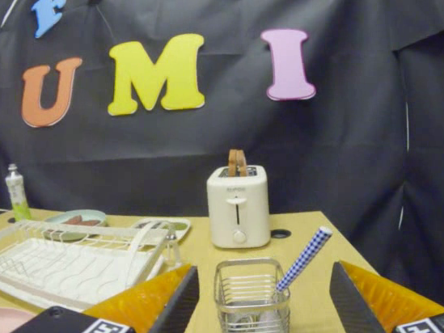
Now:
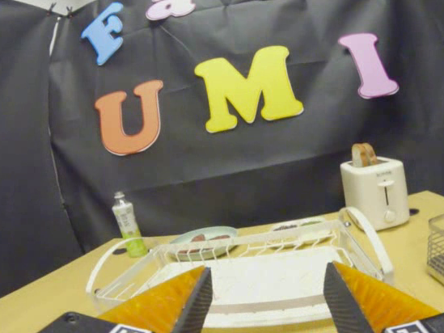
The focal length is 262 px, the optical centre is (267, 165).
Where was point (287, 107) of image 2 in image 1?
[188, 98]
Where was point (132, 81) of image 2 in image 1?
[58, 56]
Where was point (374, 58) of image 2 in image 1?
[296, 58]
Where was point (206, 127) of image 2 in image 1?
[108, 109]
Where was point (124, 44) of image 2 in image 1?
[61, 20]
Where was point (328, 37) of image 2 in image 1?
[253, 30]
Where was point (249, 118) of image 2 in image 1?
[149, 105]
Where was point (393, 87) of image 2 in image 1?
[308, 92]
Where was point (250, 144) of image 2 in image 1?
[146, 132]
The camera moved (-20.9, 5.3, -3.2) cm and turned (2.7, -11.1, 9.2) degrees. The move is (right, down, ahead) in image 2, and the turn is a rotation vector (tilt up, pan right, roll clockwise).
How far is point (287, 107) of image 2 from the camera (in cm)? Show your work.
In image 1: (188, 98)
Lens distortion: too large to triangulate
Depth by eye ≈ 88.3 cm
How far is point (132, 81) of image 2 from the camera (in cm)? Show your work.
In image 1: (58, 56)
Lens distortion: too large to triangulate
Depth by eye ≈ 86.9 cm
